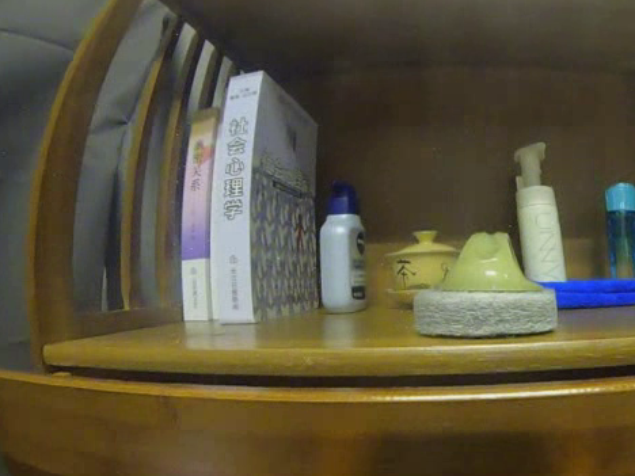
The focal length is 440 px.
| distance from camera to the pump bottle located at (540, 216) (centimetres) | 40.5 |
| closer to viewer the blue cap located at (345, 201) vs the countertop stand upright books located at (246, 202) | countertop stand upright books |
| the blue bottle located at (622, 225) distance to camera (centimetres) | 36.9 |
